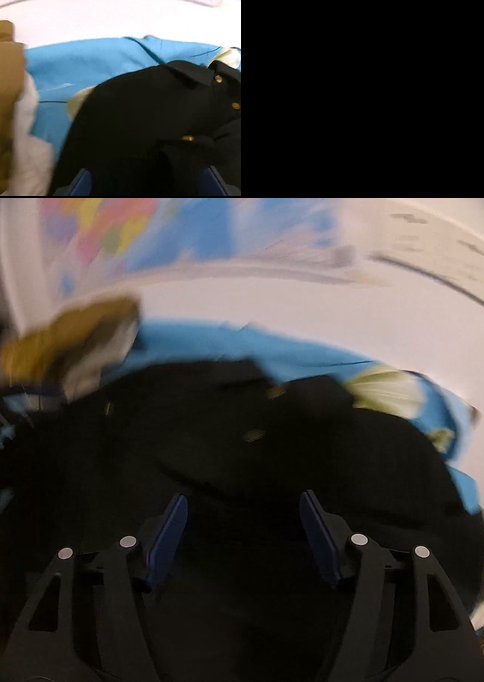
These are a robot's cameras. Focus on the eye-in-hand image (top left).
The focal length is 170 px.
> Which is at a greater distance from the camera, the surface at (151,126) or the blue sheet at (78,65)? Reply in plain English.
The blue sheet at (78,65) is further.
> Estimate depth: the surface at (31,184). [mm] Roughly is fine. Reply in plain English.
That's 135 mm.
> What distance separates the surface at (157,61) from the camera in mm? Roughly is fine. Reply in plain English.
Roughly 338 mm from the viewpoint.
> Looking at this photo, what's the depth of the surface at (160,13) in mm? Roughly is fine. Reply in plain English.
It's about 300 mm away.
> How far into the scene is the surface at (161,103), counting from the camera in mm? Roughly is fine. Reply in plain English.
Depth: 221 mm.
> What depth would a depth sensor at the camera report for the surface at (137,64) in mm? Roughly is fine. Reply in plain English.
Maybe 330 mm.
